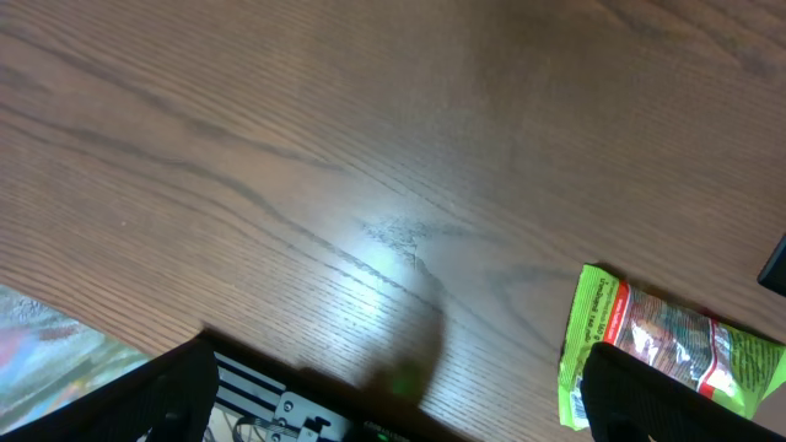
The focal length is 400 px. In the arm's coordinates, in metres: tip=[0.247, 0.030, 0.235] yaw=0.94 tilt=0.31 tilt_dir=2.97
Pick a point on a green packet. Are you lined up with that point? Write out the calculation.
Green packet: at (727, 362)
Going straight down, the gripper lands at: (436, 209)
Offset right in the image ≈ 0.218 m
Offset up in the image ≈ -0.102 m
Image right, in the arm's axes = (cos(yaw), sin(yaw)) = (cos(0.94), sin(0.94)) = (0.590, 0.808)
Image up, in the arm's axes = (-sin(yaw), cos(yaw)) = (-0.808, 0.590)
Move = offset right · image right + offset up · image up = 0.218 · (0.590, 0.808) + (-0.102) · (-0.808, 0.590) = (0.211, 0.116) m
New position = tip + move = (0.247, 0.030) + (0.211, 0.116) = (0.458, 0.146) m
Length of the move = √(0.211² + 0.116²) = 0.241 m
Lined up (within 0.02 m)? 0.241 ≥ 0.02, so no
